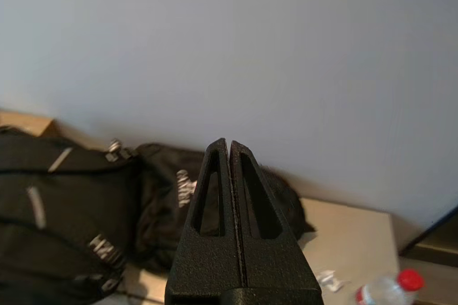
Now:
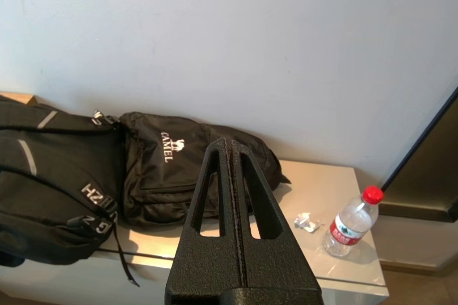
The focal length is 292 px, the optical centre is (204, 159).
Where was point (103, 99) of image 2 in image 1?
[122, 126]
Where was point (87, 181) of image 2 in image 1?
[97, 232]
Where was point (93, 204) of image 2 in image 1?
[100, 258]
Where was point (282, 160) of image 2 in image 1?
[306, 200]
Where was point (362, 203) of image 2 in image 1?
[397, 285]
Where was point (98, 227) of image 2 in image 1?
[105, 284]
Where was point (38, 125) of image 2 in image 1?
[49, 167]
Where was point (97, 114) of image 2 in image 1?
[113, 146]
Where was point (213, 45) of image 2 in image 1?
[238, 85]
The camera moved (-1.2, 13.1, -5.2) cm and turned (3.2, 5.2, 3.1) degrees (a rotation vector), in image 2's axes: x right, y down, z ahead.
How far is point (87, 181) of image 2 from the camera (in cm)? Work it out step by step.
Match in image 1: (97, 232)
Lens distortion: small
Corrected for the turn = (97, 232) rotated by (-3.2, -5.2, -3.1) degrees = (69, 260)
Shift in y = 260 − 181 = 79 px
Pixels from centre = 260 − 159 = 101 px
Depth = (focal length × move down − pixels from centre × move ahead) ÷ shift = (292 × 13.1 − 101 × (-5.2)) ÷ 79 = (3825.2 − (-525.2)) ÷ 79 = 4350.4 ÷ 79 = 55.1 cm
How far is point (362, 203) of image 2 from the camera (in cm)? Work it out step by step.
Match in image 1: (397, 285)
Lens distortion: small
Corrected for the turn = (397, 285) rotated by (-3.2, -5.2, -3.1) degrees = (372, 288)
Shift in y = 288 − 203 = 85 px
Pixels from centre = 288 − 159 = 129 px
Depth = (focal length × move down − pixels from centre × move ahead) ÷ shift = (292 × 13.1 − 129 × (-5.2)) ÷ 85 = (3825.2 − (-670.8)) ÷ 85 = 4496 ÷ 85 = 52.9 cm
